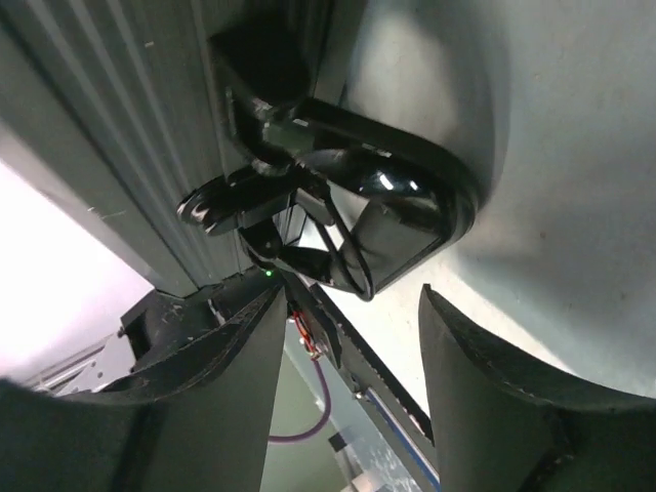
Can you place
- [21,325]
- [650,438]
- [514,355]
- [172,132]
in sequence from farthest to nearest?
[21,325]
[172,132]
[514,355]
[650,438]

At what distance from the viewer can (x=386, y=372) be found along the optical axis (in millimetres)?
305

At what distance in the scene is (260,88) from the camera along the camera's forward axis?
0.284 feet

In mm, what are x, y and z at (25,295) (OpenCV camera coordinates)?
(-435, 72, 658)

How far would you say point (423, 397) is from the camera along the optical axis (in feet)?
0.830

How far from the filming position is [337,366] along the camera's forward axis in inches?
16.34

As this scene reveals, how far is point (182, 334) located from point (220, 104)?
313mm

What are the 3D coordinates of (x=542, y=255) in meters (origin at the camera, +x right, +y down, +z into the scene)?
(0.053, 0.002, 0.105)

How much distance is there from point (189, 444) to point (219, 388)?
1.3cm

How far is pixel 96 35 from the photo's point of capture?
0.242ft

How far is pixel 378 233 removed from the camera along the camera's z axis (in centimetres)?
13.6

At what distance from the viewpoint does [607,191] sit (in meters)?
0.081

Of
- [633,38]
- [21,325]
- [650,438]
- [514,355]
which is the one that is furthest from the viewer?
[21,325]

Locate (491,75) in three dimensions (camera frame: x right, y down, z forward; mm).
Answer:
(36, -37, 94)

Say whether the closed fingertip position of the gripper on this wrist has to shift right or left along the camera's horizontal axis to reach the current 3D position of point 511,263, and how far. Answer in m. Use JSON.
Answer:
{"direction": "right", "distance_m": 0.043}

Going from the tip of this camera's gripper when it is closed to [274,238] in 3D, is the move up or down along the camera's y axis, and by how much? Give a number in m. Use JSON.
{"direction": "up", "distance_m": 0.020}

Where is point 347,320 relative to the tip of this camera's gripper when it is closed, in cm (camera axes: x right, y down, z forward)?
(0.8, 4.1, 19.3)

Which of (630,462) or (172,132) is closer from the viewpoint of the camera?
(630,462)

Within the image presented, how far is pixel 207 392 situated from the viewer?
71 mm

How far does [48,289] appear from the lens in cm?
67.0

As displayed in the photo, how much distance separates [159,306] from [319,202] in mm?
296

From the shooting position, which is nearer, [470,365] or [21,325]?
[470,365]

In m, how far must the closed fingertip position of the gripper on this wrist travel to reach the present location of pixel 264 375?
0.046

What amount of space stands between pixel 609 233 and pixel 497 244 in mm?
36

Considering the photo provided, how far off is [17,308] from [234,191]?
669 millimetres

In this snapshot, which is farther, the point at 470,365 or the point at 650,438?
the point at 470,365

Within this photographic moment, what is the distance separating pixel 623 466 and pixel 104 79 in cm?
9.7
